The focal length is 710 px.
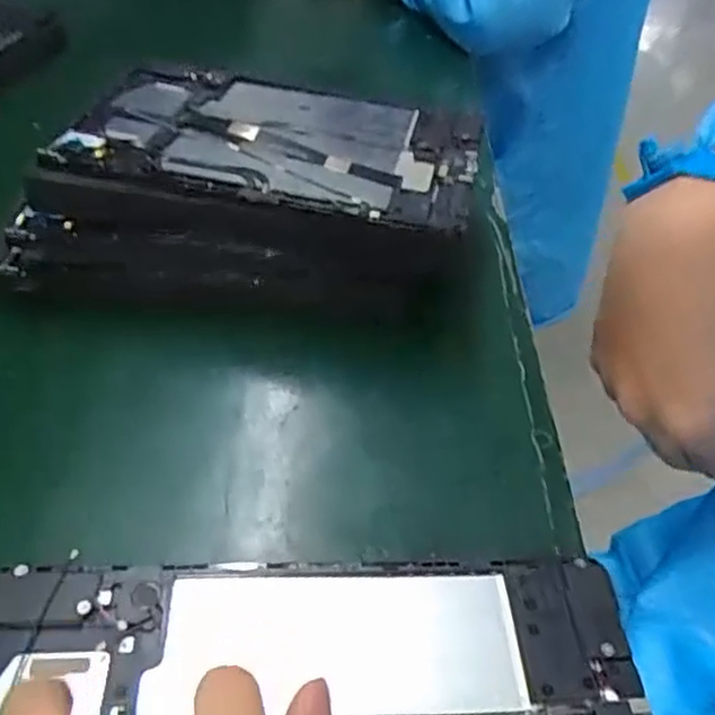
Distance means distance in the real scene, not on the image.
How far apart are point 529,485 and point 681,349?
10.0 centimetres

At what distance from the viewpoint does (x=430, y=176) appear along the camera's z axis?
16.13 inches

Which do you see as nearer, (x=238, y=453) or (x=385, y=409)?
(x=238, y=453)

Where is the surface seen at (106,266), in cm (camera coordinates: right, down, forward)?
(-13.9, -5.0, 39.6)

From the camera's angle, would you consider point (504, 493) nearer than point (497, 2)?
Yes

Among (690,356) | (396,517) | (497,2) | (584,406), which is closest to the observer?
(690,356)

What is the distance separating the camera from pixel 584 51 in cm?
80.9

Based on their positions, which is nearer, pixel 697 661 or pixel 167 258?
pixel 697 661

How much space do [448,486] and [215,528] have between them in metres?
0.12

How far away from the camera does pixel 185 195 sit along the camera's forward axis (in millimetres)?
385

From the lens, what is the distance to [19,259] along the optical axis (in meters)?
0.39

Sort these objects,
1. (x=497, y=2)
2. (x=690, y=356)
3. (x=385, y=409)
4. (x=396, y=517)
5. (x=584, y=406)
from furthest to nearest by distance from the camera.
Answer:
1. (x=584, y=406)
2. (x=497, y=2)
3. (x=385, y=409)
4. (x=396, y=517)
5. (x=690, y=356)

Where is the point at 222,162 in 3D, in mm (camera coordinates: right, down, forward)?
(-78, -112, 408)

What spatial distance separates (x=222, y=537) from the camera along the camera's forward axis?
1.075 ft

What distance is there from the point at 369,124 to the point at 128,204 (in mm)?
162

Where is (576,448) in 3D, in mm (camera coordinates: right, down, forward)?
(398, 165, 1283)

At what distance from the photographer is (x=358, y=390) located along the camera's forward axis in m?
0.40

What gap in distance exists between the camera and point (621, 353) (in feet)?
1.05

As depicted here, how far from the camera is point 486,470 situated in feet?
1.20

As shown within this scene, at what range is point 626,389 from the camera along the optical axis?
0.32 meters

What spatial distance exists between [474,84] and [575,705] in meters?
0.72

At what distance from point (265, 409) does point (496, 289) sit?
170 mm

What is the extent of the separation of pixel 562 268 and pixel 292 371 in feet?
2.59
